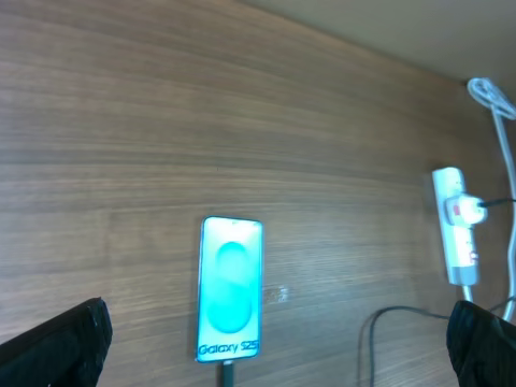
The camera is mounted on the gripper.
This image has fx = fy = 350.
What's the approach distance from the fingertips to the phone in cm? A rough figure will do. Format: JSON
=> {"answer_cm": 22}
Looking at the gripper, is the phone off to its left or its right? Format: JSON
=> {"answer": "left"}
